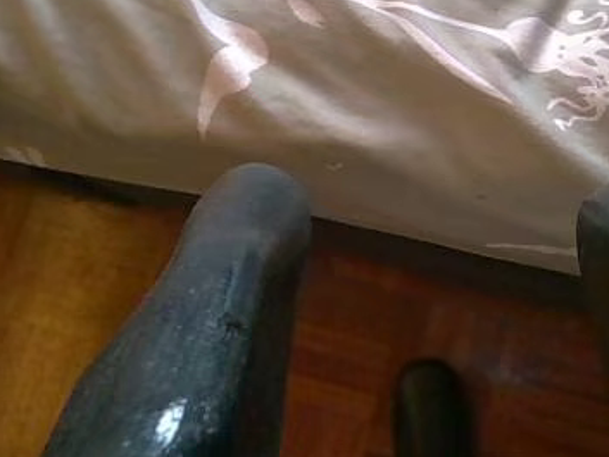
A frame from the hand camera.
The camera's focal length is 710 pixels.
Input: Is the surface at <487, 425> out past 30 centimetres from the camera? Reply YES or NO.
Output: YES.
Input: Is the surface at <408, 199> out past 25 centimetres from the camera? Reply YES or NO.
Output: YES.
Input: Is the surface at <471, 394> out past 100 centimetres from the camera? Reply YES or NO.
Output: NO.
Input: Is the surface at <292, 278> out past 17 centimetres from the camera? Reply YES or NO.
Output: NO.
Input: Is the surface at <495, 430> out past 100 centimetres from the camera? Reply YES or NO.
Output: NO.
Input: Is the surface at <118, 354> out past 3 centimetres from the camera? Reply YES or NO.
Output: YES.
Input: How far from the surface at <118, 354> is the surface at <495, 430> in centimeters? Leave out the unit.
Output: 65.9
Input: the depth at the surface at <299, 118> in centimeters? Leave out the unit.
Output: 30.2
